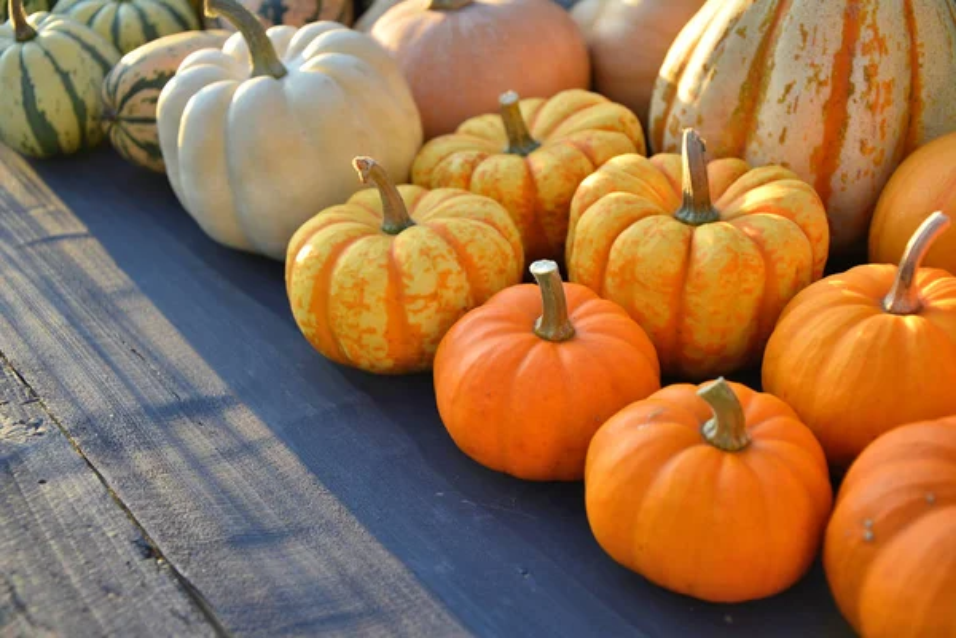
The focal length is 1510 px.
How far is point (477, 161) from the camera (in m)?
0.688
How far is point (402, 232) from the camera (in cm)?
62.4
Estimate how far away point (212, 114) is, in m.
0.687
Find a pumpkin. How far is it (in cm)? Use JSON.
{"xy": [698, 251], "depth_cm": 58.8}
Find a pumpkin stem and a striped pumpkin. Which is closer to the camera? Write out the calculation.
Pumpkin stem: at (912, 263), depth ≈ 53.2 cm
Striped pumpkin: at (145, 93), depth ≈ 78.9 cm
Depths: 53.2 < 78.9
Closer: pumpkin stem
